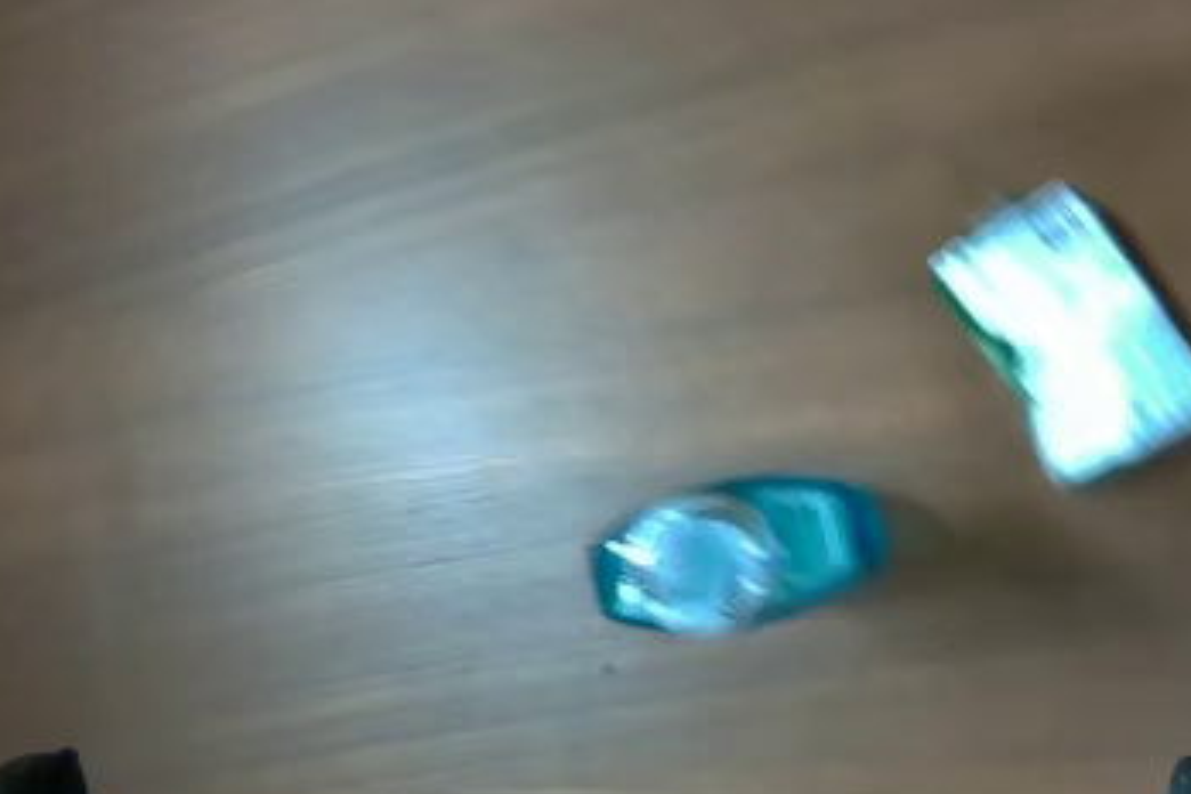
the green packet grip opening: 5.3 cm
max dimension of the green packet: 9.4 cm
